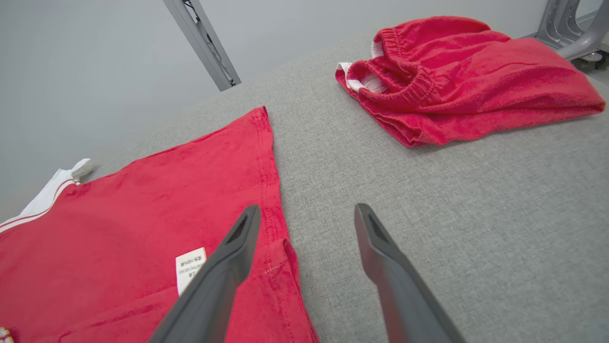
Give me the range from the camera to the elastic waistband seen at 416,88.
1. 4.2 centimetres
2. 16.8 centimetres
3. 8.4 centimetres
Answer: 2. 16.8 centimetres
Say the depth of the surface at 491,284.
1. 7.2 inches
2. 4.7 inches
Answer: 2. 4.7 inches
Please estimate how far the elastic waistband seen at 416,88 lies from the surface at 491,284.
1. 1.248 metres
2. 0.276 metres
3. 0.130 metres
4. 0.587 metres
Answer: 3. 0.130 metres
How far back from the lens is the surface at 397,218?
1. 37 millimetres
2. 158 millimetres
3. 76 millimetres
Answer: 2. 158 millimetres
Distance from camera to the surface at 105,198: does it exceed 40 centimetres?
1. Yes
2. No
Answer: 2. No
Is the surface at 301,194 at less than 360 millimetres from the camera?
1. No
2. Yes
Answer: 2. Yes
